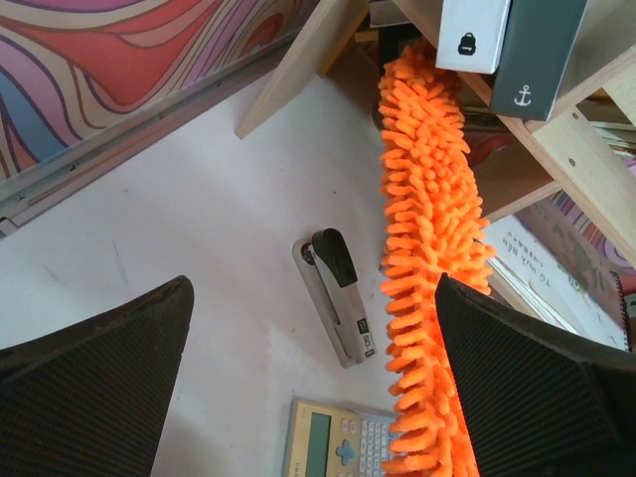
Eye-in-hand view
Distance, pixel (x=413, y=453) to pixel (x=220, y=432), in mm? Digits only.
178
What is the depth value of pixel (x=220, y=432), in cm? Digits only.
33.7
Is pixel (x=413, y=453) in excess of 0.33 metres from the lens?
no
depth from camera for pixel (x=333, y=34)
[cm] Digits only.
42.9
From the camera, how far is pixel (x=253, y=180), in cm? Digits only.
46.5
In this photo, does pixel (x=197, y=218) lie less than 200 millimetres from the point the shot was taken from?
no
